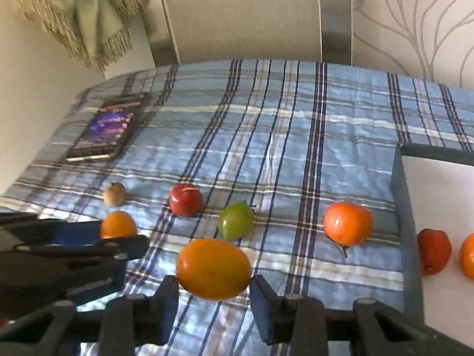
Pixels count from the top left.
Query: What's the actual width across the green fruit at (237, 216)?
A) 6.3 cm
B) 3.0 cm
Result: B
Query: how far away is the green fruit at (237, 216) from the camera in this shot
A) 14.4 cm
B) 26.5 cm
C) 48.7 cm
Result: B
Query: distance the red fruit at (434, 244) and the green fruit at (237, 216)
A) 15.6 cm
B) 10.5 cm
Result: A
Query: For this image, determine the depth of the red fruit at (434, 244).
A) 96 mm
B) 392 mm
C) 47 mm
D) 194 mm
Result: D
